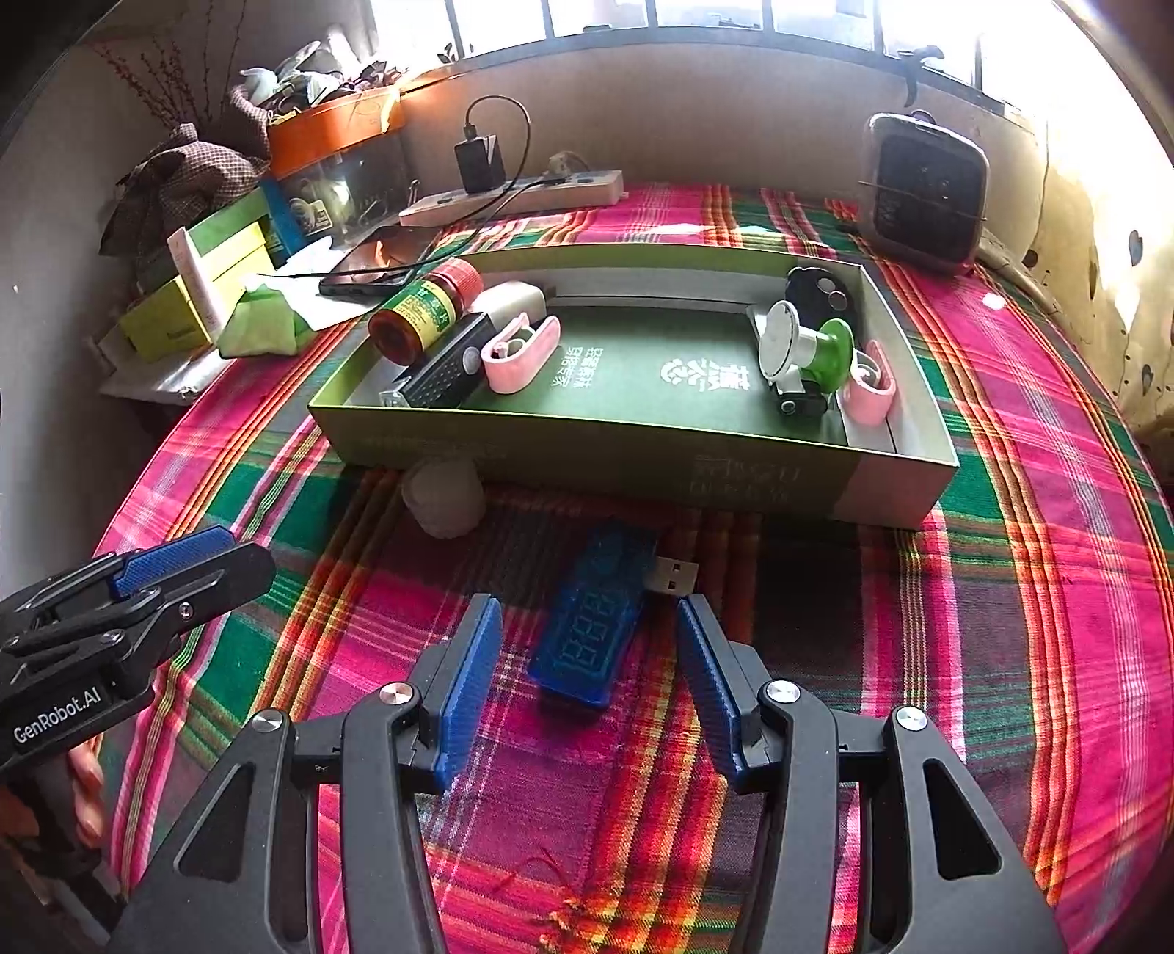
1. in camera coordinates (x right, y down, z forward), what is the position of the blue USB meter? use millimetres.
[1, 36, 114]
